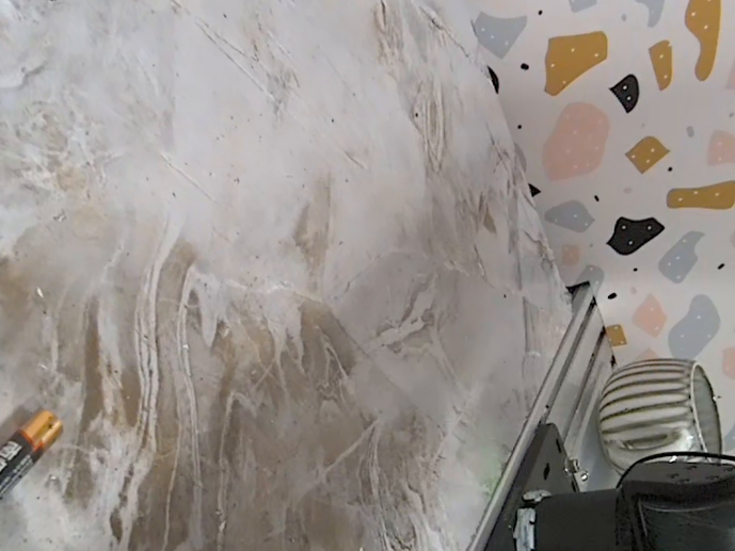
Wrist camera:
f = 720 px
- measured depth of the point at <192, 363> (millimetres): 268
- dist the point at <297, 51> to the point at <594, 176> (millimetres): 390
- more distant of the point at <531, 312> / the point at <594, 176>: point at <594, 176>
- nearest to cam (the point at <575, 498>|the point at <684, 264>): point at <575, 498>
